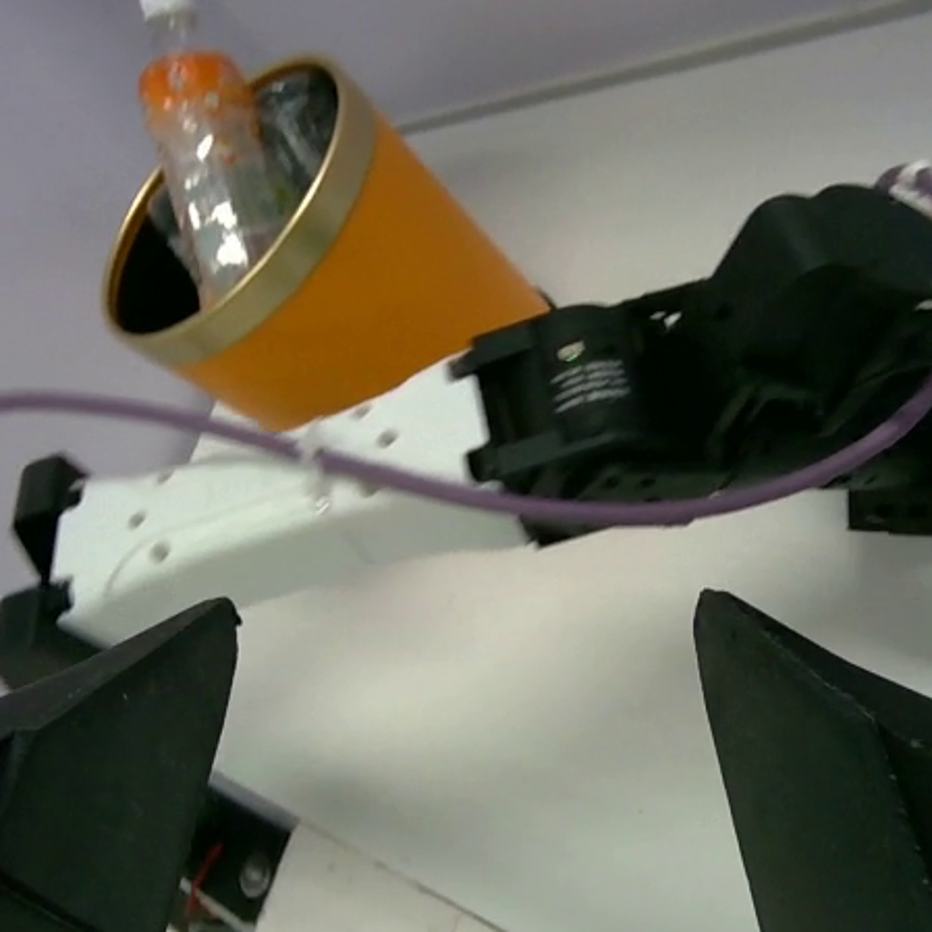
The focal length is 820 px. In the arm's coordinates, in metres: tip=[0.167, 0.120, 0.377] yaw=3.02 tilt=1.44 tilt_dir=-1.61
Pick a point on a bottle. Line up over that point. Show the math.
Bottle: pixel (225, 187)
Spot straight below the gripper: (878, 851)
Error right in the image ≈ -0.223 m
Error up in the image ≈ 0.348 m
Image right, in the arm's axes = (cos(yaw), sin(yaw)) = (cos(3.02), sin(3.02)) = (-0.993, 0.121)
Image up, in the arm's axes = (-sin(yaw), cos(yaw)) = (-0.121, -0.993)
Move = error right × image right + error up × image up = -0.223 × (-0.993, 0.121) + 0.348 × (-0.121, -0.993) = (0.179, -0.373) m
Target = tip + move = (0.167, 0.120) + (0.179, -0.373) = (0.346, -0.253) m
Length of the move = √(0.179² + (-0.373)²) = 0.414 m
Lined up already (within 0.02 m)? 0.414 ≥ 0.02, so no
